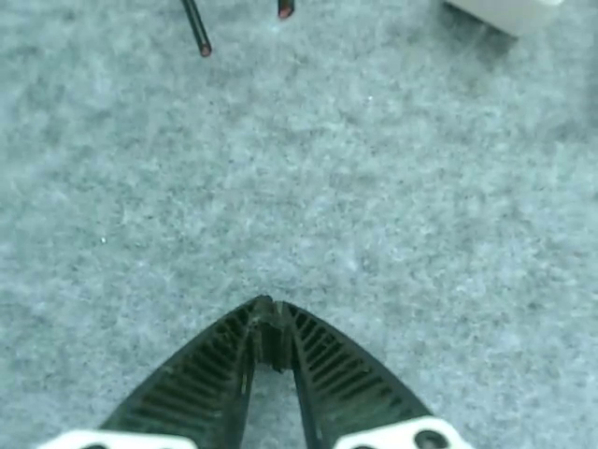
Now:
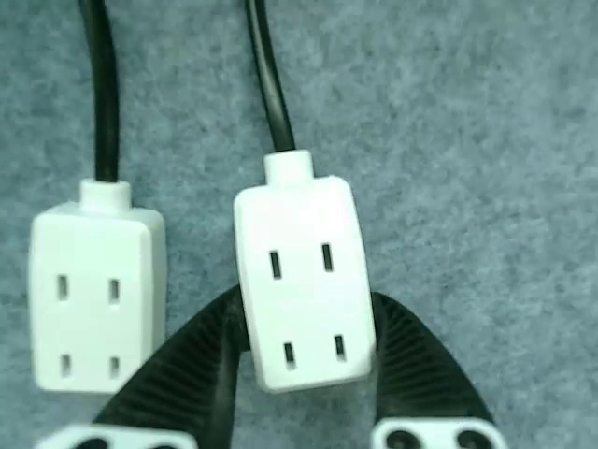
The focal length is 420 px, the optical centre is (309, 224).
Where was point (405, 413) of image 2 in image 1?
on the gripper
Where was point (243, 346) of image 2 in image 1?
on the gripper
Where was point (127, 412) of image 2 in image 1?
on the gripper
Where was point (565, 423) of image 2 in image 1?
out of view
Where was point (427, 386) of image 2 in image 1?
on the gripper
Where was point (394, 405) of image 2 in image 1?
on the gripper
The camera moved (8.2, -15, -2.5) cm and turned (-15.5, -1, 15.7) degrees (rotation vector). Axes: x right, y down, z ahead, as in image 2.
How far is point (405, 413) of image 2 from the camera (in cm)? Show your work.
Same point in image 1: it moves with the camera, so can't triangulate
Estimated depth ≈ 8.0 cm
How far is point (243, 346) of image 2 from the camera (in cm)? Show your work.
Same point in image 1: it moves with the camera, so can't triangulate
Estimated depth ≈ 10.7 cm
